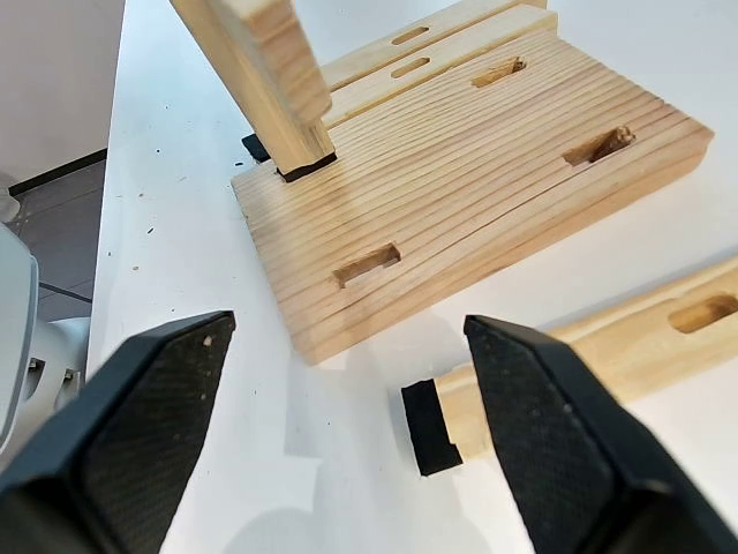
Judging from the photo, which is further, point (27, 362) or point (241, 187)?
point (241, 187)

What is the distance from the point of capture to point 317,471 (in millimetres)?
160

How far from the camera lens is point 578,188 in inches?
6.61

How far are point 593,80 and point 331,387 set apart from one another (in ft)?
0.740

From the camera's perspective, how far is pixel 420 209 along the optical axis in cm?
18.3

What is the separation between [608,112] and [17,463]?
10.10 inches

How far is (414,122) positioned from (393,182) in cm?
5.0

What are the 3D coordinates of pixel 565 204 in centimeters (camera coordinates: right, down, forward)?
(9.5, -4.4, 16.5)

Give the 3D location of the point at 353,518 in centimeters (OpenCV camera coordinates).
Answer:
(-0.4, 9.3, 14.8)

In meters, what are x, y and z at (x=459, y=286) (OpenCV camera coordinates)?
(0.048, -0.006, 0.175)

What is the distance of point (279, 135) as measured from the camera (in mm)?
182

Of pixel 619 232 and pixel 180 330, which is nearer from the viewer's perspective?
pixel 180 330

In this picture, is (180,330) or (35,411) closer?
(180,330)

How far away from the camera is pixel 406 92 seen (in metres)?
0.231

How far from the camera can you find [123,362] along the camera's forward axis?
0.214ft

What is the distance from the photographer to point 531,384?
67 millimetres

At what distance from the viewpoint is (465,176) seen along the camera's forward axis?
0.186 m

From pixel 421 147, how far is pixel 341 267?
0.088 metres

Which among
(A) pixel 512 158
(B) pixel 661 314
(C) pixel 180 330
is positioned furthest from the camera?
(A) pixel 512 158

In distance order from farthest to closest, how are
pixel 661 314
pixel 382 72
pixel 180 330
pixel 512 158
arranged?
pixel 382 72, pixel 512 158, pixel 661 314, pixel 180 330

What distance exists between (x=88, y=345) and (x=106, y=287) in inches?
1.56

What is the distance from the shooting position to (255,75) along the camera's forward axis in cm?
15.6

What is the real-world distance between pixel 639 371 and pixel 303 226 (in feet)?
0.547
